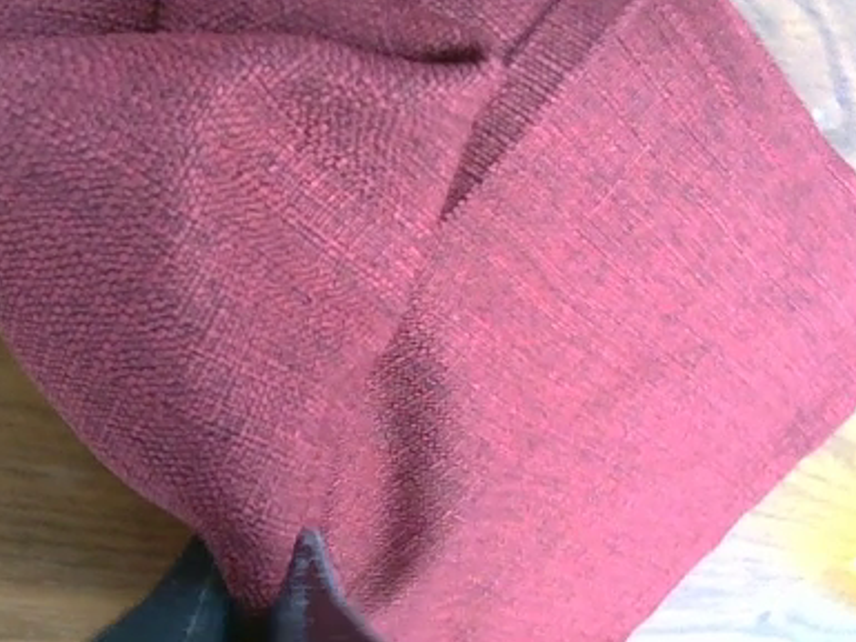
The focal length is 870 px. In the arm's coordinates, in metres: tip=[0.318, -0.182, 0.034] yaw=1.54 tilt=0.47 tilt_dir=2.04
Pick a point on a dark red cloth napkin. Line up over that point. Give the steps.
Dark red cloth napkin: pixel (390, 198)
Spot straight below the gripper: (217, 467)
Gap right in the picture ≈ 0.024 m
Gap up in the picture ≈ 0.057 m
Picture right, in the arm's axes = (cos(yaw), sin(yaw)) = (cos(1.54), sin(1.54)) = (0.031, 1.000)
Picture up, in the arm's axes = (-sin(yaw), cos(yaw)) = (-1.000, 0.031)
Move = gap right · picture right + gap up · picture up = 0.024 · (0.031, 1.000) + 0.057 · (-1.000, 0.031) = (-0.056, 0.026) m
Goal = tip + move = (0.318, -0.182) + (-0.056, 0.026) = (0.262, -0.156) m
Distance to move = √((-0.056)² + 0.026²) = 0.062 m
Lined up already (within 0.02 m)? 0.062 ≥ 0.02, so no
